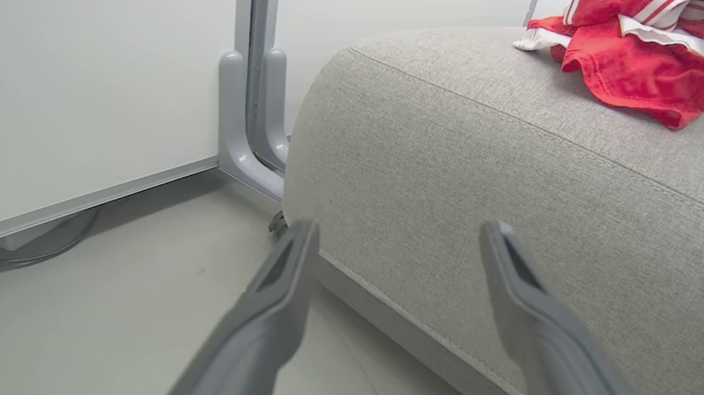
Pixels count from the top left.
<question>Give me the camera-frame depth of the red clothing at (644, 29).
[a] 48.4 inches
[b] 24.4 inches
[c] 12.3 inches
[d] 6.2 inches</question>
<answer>[c] 12.3 inches</answer>
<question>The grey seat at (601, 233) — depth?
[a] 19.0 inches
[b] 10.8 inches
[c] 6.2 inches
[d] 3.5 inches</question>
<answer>[b] 10.8 inches</answer>
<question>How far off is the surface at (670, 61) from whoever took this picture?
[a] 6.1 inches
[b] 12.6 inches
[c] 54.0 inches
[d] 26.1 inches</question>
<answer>[b] 12.6 inches</answer>
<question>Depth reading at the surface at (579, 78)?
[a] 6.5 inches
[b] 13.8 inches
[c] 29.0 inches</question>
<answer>[b] 13.8 inches</answer>
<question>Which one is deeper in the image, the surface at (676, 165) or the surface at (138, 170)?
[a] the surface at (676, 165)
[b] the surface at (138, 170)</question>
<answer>[b] the surface at (138, 170)</answer>
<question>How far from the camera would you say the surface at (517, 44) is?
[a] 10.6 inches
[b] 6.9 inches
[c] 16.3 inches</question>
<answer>[c] 16.3 inches</answer>
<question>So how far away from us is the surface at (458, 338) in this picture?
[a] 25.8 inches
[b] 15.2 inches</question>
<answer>[b] 15.2 inches</answer>
